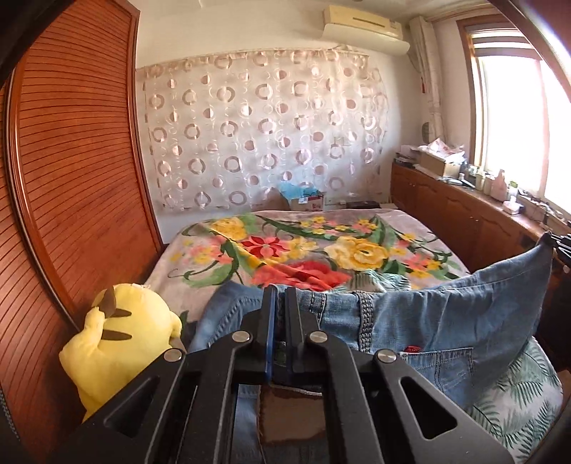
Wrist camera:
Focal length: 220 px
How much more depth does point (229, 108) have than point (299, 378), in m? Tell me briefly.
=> Close to 1.50 meters.
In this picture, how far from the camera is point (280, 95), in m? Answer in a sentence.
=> It's roughly 1.57 meters from the lens.
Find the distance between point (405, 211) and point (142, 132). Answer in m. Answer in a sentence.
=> It comes to 2.55 meters.
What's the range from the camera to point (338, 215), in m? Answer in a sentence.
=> Its depth is about 1.36 meters.
